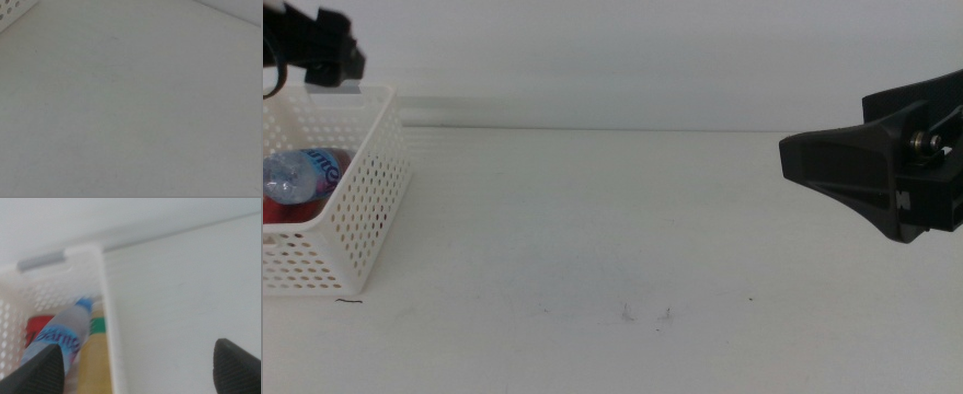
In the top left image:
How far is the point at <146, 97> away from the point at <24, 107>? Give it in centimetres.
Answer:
Straight line: 13.9 centimetres.
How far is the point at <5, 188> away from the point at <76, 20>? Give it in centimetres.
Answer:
Straight line: 25.9 centimetres.
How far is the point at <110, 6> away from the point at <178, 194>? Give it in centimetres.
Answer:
Straight line: 29.5 centimetres.
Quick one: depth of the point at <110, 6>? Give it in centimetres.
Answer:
71.3 centimetres from the camera.
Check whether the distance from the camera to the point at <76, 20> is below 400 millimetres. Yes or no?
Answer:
no
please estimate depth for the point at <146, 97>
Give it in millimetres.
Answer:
607 millimetres or so.
